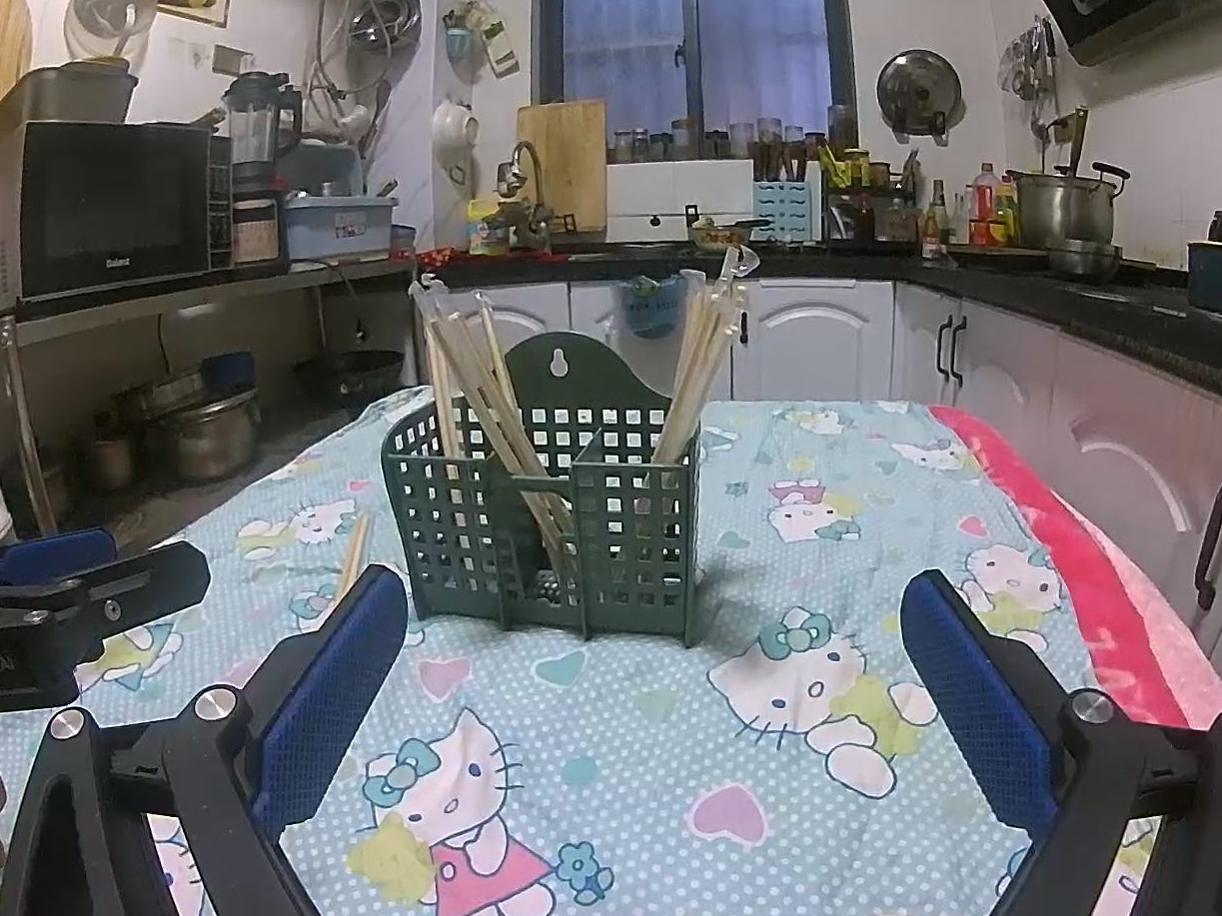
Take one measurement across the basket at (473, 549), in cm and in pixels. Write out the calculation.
Real size ≈ 17.4 cm
Edges: (536, 336), (542, 626)
Apparent size = √((542 − 536)² + (626 − 336)²) = 290 px
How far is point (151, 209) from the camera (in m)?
0.69
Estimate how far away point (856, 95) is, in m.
1.78
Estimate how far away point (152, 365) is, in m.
1.02
